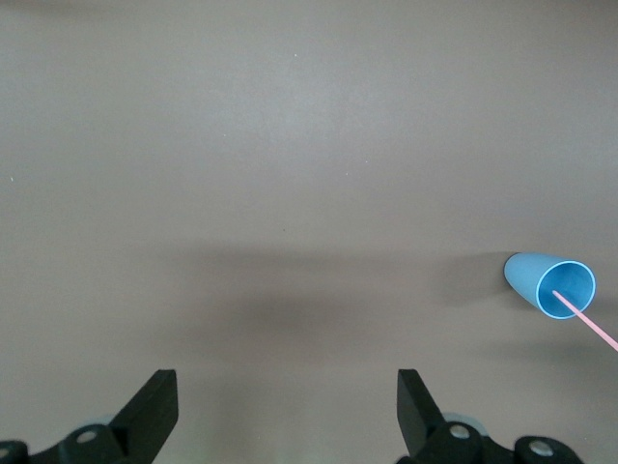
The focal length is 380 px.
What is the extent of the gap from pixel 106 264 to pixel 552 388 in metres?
0.73

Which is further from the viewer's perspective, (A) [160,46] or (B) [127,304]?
(B) [127,304]

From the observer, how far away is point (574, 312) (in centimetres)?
47.2

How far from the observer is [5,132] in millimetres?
513

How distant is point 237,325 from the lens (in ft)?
1.88

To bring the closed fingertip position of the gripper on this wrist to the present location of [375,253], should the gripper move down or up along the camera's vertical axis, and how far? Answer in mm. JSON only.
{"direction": "up", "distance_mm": 36}

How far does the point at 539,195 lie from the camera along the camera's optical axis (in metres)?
0.55

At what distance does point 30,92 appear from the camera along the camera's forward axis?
50.4 centimetres

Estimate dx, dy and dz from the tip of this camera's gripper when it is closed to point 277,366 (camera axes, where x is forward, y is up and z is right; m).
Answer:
(0.423, -0.143, -0.044)

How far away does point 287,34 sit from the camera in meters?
0.50

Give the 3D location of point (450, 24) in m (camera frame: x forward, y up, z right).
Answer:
(0.503, 0.287, 0.188)

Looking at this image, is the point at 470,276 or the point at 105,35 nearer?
the point at 105,35

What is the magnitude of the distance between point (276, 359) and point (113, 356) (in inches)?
9.99

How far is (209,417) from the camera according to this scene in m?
0.60

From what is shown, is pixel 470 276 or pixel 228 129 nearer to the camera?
pixel 228 129

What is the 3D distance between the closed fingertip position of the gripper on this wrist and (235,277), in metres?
0.41

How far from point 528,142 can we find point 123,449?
23.54 inches

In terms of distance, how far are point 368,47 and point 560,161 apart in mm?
325

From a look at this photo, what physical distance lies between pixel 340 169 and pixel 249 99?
159 mm

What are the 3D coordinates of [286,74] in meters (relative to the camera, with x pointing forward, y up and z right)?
(0.509, 0.220, -0.035)

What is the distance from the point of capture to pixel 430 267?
567 mm

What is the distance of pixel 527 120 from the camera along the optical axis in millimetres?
530

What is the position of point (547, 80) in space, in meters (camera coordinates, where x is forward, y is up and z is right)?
(0.521, 0.218, 0.332)

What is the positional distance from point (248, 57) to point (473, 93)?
0.32 meters

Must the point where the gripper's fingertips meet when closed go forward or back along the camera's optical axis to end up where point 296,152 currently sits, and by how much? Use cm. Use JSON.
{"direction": "forward", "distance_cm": 36.5}
